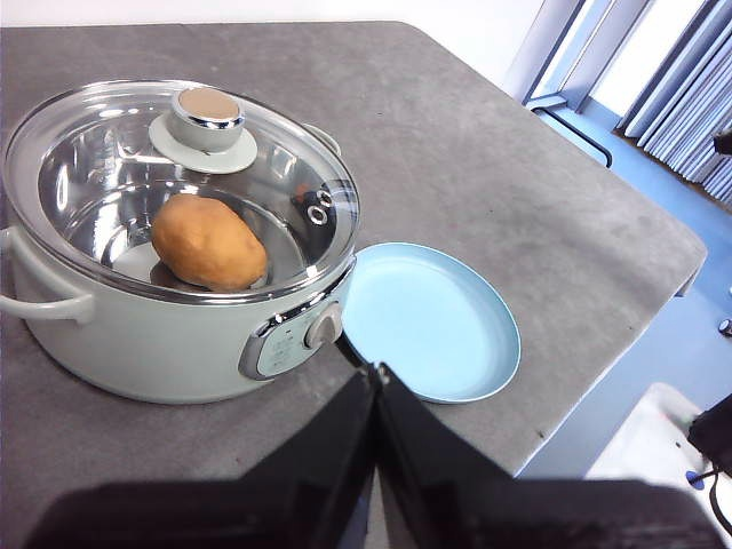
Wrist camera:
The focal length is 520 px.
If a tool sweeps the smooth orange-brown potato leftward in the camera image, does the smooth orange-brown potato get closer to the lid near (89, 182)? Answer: yes
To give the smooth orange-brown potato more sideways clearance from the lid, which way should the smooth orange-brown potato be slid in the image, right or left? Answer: right
